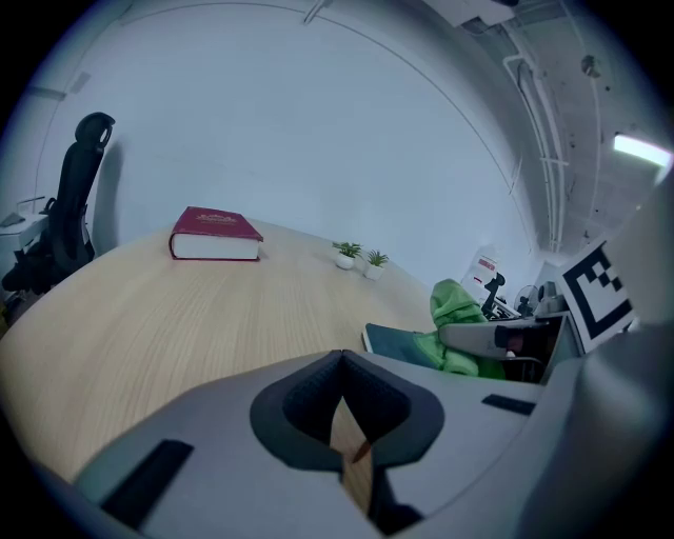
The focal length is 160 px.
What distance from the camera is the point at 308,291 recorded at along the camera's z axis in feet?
0.970

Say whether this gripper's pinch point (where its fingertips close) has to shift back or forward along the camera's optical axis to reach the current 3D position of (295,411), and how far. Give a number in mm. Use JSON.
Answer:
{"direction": "back", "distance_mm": 55}

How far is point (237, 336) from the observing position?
149 millimetres

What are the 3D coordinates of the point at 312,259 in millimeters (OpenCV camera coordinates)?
(-82, -37, 466)

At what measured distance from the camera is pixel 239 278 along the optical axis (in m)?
0.244

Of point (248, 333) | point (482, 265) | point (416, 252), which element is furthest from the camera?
point (482, 265)

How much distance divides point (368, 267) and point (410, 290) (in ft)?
0.650

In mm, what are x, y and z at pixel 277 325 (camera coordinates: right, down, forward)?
(-79, 68, 188)

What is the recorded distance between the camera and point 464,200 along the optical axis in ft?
3.730

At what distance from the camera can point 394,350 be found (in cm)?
19.3

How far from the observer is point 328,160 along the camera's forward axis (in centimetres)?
74.7

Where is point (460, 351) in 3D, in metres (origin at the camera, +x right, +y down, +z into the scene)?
(0.122, 0.080, 0.128)

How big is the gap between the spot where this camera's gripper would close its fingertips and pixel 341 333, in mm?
116

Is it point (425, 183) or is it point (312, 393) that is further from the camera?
point (425, 183)

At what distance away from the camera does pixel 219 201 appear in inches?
26.18

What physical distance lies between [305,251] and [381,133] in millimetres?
869

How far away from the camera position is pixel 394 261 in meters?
1.144

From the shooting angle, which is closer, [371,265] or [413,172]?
[371,265]

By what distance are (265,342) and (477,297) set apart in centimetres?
204.3

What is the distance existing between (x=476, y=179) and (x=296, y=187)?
1.599m

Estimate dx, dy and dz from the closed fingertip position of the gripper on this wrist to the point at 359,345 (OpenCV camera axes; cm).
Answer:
(2.0, 5.0, 9.9)

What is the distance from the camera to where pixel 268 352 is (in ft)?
0.486

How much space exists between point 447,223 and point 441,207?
161 millimetres

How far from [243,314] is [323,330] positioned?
0.108 meters

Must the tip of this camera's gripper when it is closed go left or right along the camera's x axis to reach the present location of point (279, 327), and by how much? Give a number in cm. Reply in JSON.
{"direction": "left", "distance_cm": 8.3}

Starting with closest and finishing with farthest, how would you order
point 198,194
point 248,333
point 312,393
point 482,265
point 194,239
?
point 312,393 < point 248,333 < point 194,239 < point 198,194 < point 482,265

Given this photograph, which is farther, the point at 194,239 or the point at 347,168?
the point at 347,168
